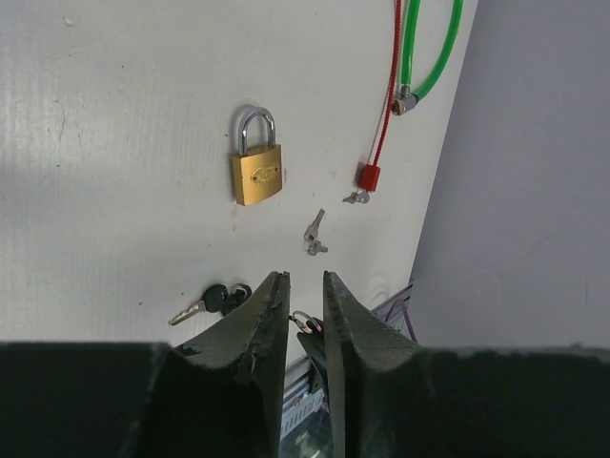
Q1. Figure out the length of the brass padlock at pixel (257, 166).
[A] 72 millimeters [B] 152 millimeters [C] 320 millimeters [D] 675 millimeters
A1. [A]

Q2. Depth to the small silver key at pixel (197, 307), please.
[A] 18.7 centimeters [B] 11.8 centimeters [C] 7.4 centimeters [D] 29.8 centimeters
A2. [D]

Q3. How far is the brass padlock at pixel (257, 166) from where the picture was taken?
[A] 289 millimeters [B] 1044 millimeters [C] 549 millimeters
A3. [A]

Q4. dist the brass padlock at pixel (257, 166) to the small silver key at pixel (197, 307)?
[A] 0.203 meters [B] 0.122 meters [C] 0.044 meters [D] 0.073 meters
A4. [B]

